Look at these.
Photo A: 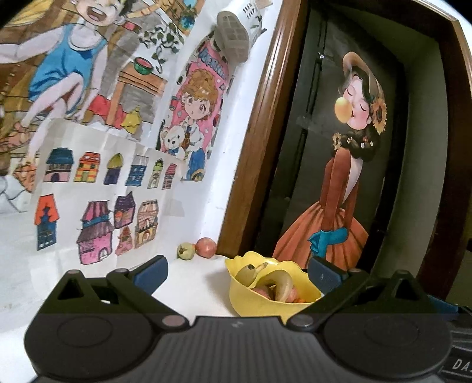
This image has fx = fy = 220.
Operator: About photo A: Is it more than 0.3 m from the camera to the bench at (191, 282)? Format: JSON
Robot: {"estimate": true}
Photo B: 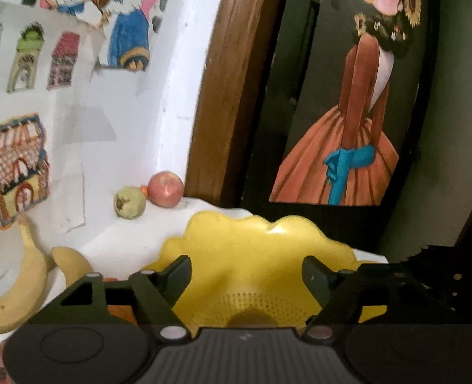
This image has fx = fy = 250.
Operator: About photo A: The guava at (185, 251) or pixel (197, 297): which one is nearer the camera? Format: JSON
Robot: {"estimate": "pixel (197, 297)"}
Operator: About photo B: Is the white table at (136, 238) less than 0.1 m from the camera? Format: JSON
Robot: {"estimate": false}
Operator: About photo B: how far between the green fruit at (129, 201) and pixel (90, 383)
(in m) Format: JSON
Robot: {"estimate_m": 0.358}
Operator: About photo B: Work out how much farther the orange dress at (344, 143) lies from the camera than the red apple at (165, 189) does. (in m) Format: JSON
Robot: {"estimate_m": 0.353}
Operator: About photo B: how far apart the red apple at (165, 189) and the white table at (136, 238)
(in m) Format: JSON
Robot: {"estimate_m": 0.107}
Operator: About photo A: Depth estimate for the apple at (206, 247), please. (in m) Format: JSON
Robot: {"estimate_m": 0.665}
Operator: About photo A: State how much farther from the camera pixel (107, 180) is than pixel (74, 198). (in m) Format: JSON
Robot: {"estimate_m": 0.054}
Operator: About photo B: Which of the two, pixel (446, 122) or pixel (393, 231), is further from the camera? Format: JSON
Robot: {"estimate": "pixel (393, 231)"}
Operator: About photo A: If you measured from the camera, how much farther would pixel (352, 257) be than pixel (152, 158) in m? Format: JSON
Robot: {"estimate_m": 0.698}
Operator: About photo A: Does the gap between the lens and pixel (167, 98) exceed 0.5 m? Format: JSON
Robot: {"estimate": false}
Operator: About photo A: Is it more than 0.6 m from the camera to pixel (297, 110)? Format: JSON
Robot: {"estimate": true}
